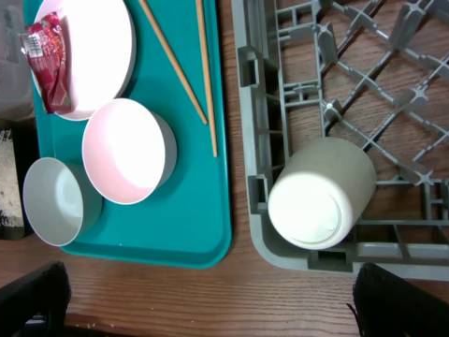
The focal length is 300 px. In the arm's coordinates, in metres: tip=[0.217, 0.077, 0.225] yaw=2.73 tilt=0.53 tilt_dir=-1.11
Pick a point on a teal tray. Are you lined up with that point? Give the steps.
Teal tray: at (170, 230)
Spot straight below the gripper: (284, 203)
Gap right in the picture ~ -0.161 m
Gap up in the picture ~ -0.073 m
Picture right, in the arm's axes = (cos(yaw), sin(yaw)) = (cos(2.73), sin(2.73)) = (-0.916, 0.400)
Picture up, in the arm's axes = (-sin(yaw), cos(yaw)) = (-0.400, -0.916)
Move = gap right * picture right + gap up * picture up = -0.161 * (-0.916, 0.400) + (-0.073) * (-0.400, -0.916) = (0.177, 0.002) m
Goal = tip + move = (0.217, 0.077) + (0.177, 0.002) = (0.394, 0.079) m
Distance to move = sqrt(0.177**2 + 0.002**2) = 0.177 m
Lined up (within 0.02 m)? 0.177 >= 0.02, so no
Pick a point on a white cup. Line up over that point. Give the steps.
White cup: at (324, 186)
Spot straight below the gripper: (284, 203)
Gap right in the picture ~ 0.025 m
Gap up in the picture ~ 0.013 m
Picture right, in the arm's axes = (cos(yaw), sin(yaw)) = (cos(2.73), sin(2.73)) = (-0.916, 0.400)
Picture up, in the arm's axes = (-sin(yaw), cos(yaw)) = (-0.400, -0.916)
Move = gap right * picture right + gap up * picture up = 0.025 * (-0.916, 0.400) + 0.013 * (-0.400, -0.916) = (-0.028, -0.002) m
Goal = tip + move = (0.217, 0.077) + (-0.028, -0.002) = (0.189, 0.075) m
Distance to move = sqrt((-0.028)**2 + (-0.002)**2) = 0.028 m
Already lined up (within 0.02 m)? 0.028 >= 0.02, so no
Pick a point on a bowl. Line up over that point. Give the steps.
Bowl: at (129, 140)
Spot straight below the gripper: (284, 203)
Gap right in the picture ~ -0.215 m
Gap up in the picture ~ 0.039 m
Picture right, in the arm's axes = (cos(yaw), sin(yaw)) = (cos(2.73), sin(2.73)) = (-0.916, 0.400)
Picture up, in the arm's axes = (-sin(yaw), cos(yaw)) = (-0.400, -0.916)
Move = gap right * picture right + gap up * picture up = -0.215 * (-0.916, 0.400) + 0.039 * (-0.400, -0.916) = (0.181, -0.122) m
Goal = tip + move = (0.217, 0.077) + (0.181, -0.122) = (0.398, -0.045) m
Distance to move = sqrt(0.181**2 + (-0.122)**2) = 0.218 m
Already lined up (within 0.02 m)? 0.218 >= 0.02, so no
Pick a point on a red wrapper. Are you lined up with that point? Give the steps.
Red wrapper: at (43, 43)
Spot straight below the gripper: (284, 203)
Gap right in the picture ~ -0.346 m
Gap up in the picture ~ 0.171 m
Picture right, in the arm's axes = (cos(yaw), sin(yaw)) = (cos(2.73), sin(2.73)) = (-0.916, 0.400)
Picture up, in the arm's axes = (-sin(yaw), cos(yaw)) = (-0.400, -0.916)
Move = gap right * picture right + gap up * picture up = -0.346 * (-0.916, 0.400) + 0.171 * (-0.400, -0.916) = (0.249, -0.295) m
Goal = tip + move = (0.217, 0.077) + (0.249, -0.295) = (0.466, -0.218) m
Distance to move = sqrt(0.249**2 + (-0.295)**2) = 0.386 m
Lined up (within 0.02 m)? 0.386 >= 0.02, so no
